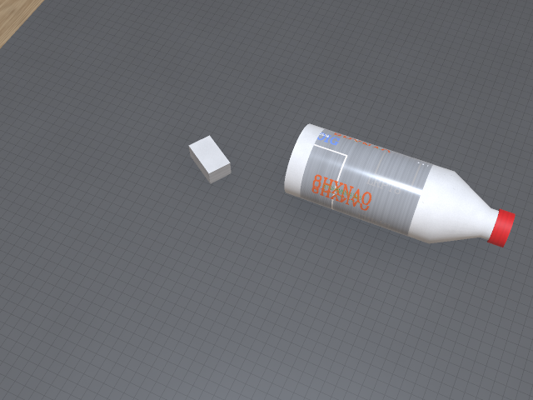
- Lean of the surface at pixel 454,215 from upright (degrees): 43
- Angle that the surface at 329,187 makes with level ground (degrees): 61
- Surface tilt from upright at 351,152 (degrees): 87
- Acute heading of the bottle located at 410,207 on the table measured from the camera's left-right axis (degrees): 24
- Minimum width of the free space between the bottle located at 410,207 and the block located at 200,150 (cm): 6
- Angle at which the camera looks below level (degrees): 57
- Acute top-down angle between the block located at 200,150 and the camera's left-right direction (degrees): 58
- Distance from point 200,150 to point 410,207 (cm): 20
